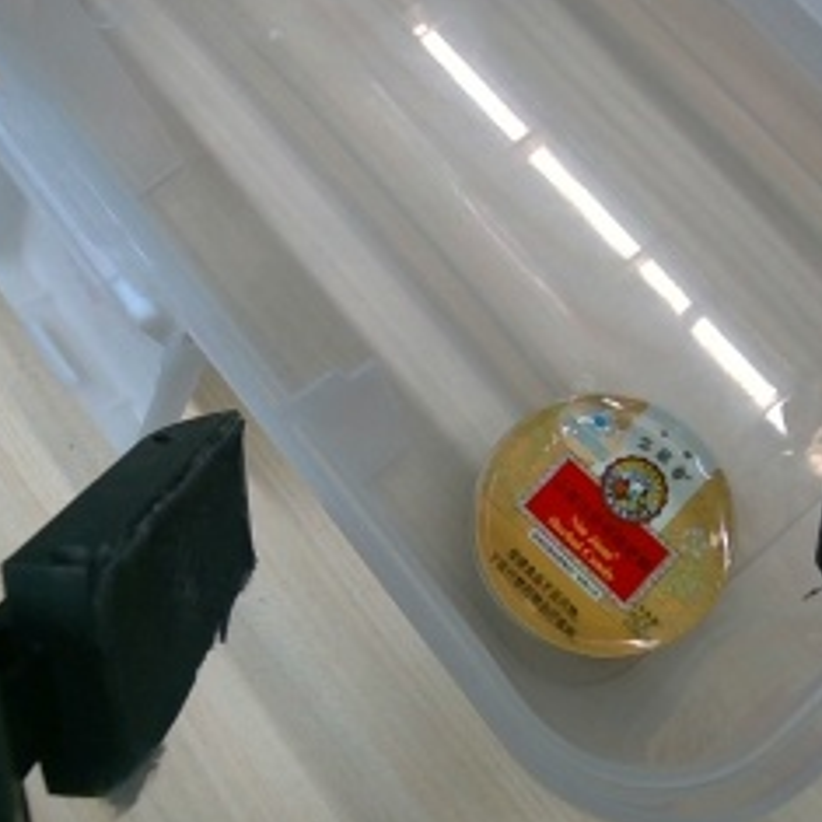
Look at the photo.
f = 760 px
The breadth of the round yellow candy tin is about 6.6 cm.
